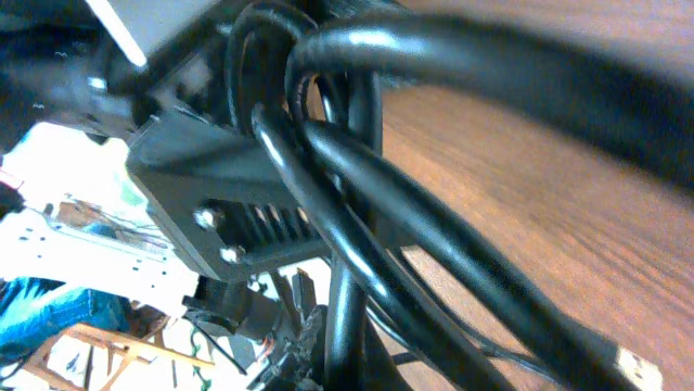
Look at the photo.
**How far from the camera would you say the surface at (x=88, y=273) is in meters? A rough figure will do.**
0.38 m, roughly.

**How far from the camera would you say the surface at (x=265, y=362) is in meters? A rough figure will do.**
0.49 m, roughly.

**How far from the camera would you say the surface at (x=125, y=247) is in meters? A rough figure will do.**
0.40 m, roughly.

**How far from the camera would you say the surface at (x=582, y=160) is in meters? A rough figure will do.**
0.41 m, roughly.

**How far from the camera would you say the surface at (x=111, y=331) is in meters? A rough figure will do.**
1.64 m, roughly.

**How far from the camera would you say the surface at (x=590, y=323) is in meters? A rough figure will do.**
0.32 m, roughly.

